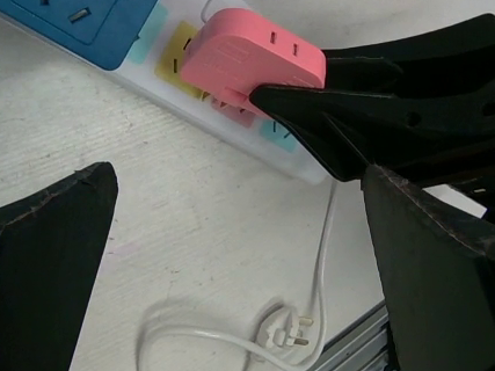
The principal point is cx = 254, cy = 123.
Tell me the x, y, z offset in mm from the gripper's fingertips to the pink plug, along camera axes x right, y down, z forward.
[-1, -49, 61]
